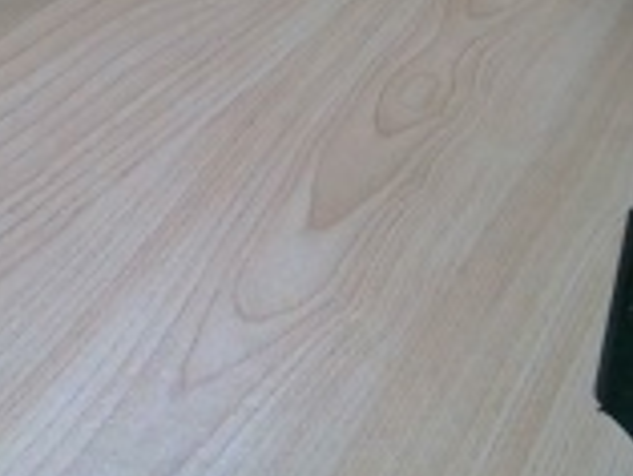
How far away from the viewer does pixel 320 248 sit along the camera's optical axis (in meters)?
0.27

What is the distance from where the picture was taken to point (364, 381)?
23.4 centimetres

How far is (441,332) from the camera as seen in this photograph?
0.25 metres

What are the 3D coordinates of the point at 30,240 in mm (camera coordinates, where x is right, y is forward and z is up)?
(-80, 237, -1)

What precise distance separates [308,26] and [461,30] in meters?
0.07

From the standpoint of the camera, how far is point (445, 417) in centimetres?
23.3

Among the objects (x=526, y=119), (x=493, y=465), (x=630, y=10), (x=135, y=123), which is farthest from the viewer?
(x=630, y=10)

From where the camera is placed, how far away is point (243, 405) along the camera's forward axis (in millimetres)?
217

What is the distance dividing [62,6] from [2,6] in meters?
0.02

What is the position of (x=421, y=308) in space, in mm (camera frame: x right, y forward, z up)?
(28, 259, -20)

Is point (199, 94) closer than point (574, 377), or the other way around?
point (574, 377)

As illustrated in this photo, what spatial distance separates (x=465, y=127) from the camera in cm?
33.2

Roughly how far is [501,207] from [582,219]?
27 millimetres

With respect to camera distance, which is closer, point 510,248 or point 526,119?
point 510,248

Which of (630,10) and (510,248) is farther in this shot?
(630,10)

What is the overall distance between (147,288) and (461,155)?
13.2 centimetres

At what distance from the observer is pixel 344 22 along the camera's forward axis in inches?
14.60

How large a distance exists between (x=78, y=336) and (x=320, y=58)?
6.70 inches

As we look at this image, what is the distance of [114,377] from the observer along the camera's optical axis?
21.2 centimetres

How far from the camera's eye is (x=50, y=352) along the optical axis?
211 mm

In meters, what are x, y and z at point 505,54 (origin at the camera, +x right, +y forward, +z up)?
(0.075, 0.379, 0.075)

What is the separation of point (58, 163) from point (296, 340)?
3.65 inches

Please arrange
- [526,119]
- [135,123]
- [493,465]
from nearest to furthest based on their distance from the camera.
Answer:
[493,465] → [135,123] → [526,119]
